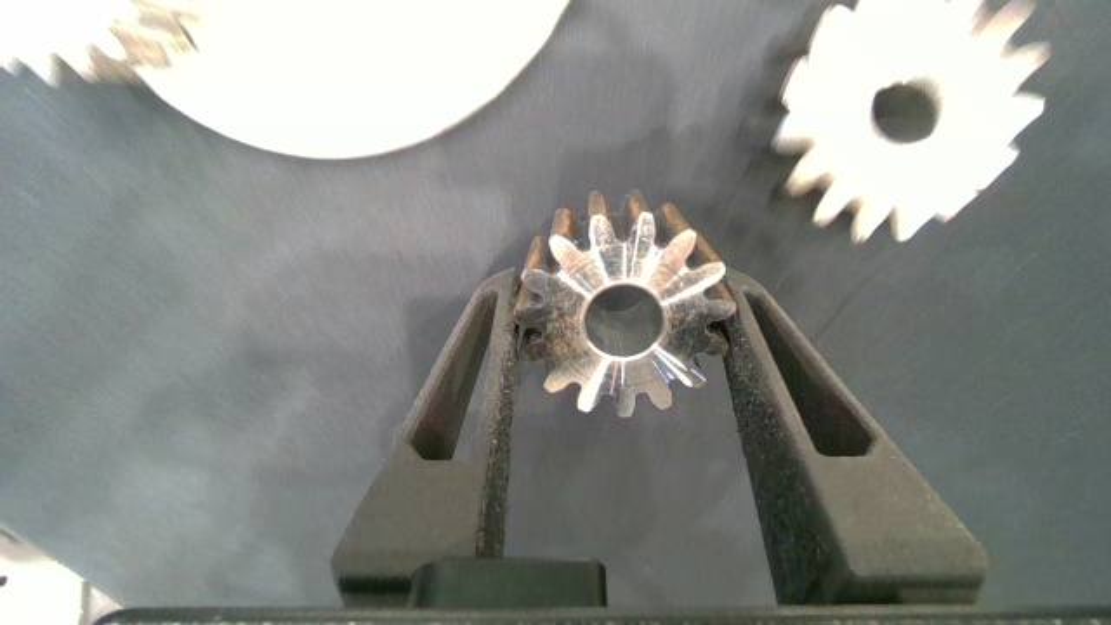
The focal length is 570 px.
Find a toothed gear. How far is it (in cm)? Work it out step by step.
Pixel: (924, 44)
Edge pixels: (783, 121), (1030, 121)
Size in pixels = 1030 - 783 = 247 px
Physical size ≈ 5.0 cm
Depth = focal length * physical size / size in pixels = 570 * 5.0 / 247 = 11.5 cm
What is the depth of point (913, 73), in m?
0.111
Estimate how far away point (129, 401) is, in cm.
17.7
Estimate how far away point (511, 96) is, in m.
0.143
